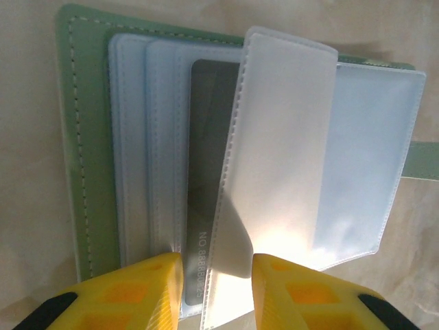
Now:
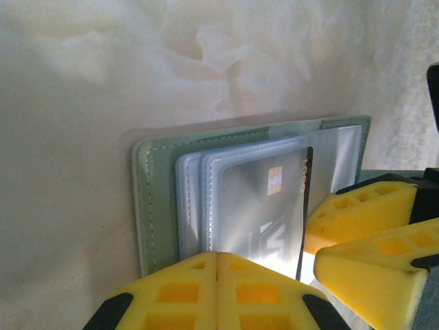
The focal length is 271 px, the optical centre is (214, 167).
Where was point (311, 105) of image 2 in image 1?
[335, 34]
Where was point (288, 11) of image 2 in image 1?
out of view
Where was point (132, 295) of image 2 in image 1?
on the gripper
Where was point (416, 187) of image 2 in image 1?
out of view
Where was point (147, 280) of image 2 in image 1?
on the gripper
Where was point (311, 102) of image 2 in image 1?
[335, 30]
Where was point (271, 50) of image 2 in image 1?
out of view
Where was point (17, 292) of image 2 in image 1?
out of view
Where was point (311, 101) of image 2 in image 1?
[334, 28]
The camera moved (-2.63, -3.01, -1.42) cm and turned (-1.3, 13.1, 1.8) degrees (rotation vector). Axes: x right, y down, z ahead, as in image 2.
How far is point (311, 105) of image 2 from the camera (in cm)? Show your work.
In image 1: (335, 34)
Lens distortion: small
Corrected for the turn = (335, 34) rotated by (1.3, -13.1, -1.8) degrees = (263, 33)
Disparity in y = 33 - 105 = -72 px
Pixels from centre = 33 - 167 = -134 px
Depth = (focal length × move down - pixels from centre × move ahead) / disparity = (271 × (-3.01) - (-134) × (-1.42)) / (-72) = (-815.71 - 190.28) / (-72) = -1005.99 / (-72) = 14.0 cm
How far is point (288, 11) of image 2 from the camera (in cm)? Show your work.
In image 1: out of view, so can't triangulate
Depth by eye ≈ 11.0 cm
